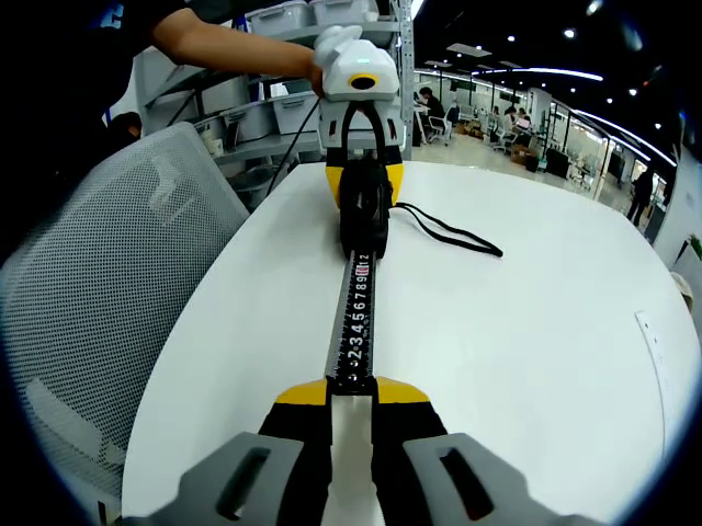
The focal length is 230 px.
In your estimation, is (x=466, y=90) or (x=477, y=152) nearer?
(x=477, y=152)

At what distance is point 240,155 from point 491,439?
124.0cm

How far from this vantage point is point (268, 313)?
7.32 inches

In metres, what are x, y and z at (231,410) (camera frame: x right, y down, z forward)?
(-0.085, 0.096, 0.123)

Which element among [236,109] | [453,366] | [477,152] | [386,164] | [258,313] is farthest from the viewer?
[477,152]

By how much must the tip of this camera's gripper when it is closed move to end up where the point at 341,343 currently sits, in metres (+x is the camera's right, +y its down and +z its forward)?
(-0.012, -0.017, 0.015)

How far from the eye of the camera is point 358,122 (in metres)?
0.96

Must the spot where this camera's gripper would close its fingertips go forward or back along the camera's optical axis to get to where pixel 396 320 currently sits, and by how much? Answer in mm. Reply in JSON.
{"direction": "forward", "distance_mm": 52}

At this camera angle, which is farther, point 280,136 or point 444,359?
point 280,136

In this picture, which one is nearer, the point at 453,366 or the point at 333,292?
the point at 453,366

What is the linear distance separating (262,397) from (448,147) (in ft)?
15.47

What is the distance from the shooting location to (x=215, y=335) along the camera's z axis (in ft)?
0.55

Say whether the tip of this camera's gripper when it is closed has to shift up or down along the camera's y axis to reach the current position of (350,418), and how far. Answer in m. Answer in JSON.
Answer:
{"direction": "down", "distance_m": 0.029}

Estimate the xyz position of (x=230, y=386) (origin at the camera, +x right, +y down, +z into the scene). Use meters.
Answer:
(-0.090, 0.083, 0.136)

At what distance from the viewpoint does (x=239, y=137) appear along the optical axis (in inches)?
42.73

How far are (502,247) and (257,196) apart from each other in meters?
1.33

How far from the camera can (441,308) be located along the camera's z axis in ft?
0.60

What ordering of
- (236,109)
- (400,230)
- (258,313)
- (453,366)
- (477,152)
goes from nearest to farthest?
(453,366) < (258,313) < (400,230) < (236,109) < (477,152)

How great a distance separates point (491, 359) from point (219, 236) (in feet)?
1.13

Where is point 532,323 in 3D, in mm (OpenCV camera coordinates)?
(161, 47, 161)

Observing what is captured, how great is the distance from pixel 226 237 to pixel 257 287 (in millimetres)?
141

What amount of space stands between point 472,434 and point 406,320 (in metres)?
0.10

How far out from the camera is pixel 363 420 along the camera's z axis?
0.401 ft

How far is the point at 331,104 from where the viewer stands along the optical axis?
211mm

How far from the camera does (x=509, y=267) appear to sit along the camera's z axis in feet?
0.71

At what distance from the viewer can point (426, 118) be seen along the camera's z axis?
3.54 m

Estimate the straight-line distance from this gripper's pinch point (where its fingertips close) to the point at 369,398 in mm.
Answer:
22
